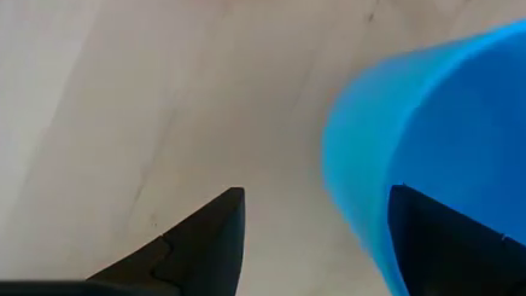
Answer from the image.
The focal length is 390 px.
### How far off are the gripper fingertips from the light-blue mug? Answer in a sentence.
The Euclidean distance from the gripper fingertips to the light-blue mug is 4.1 inches.

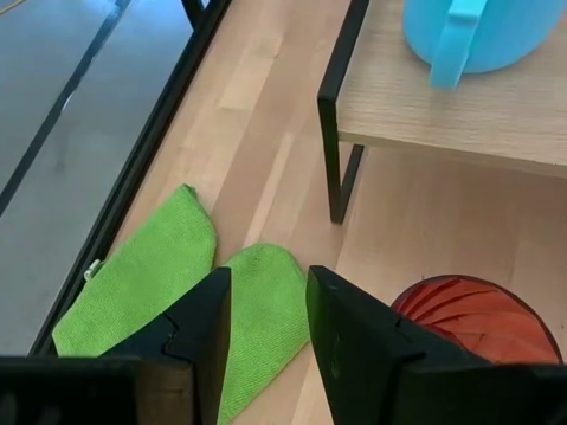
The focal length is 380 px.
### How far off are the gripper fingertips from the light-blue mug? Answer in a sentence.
The Euclidean distance from the gripper fingertips to the light-blue mug is 6.3 inches.

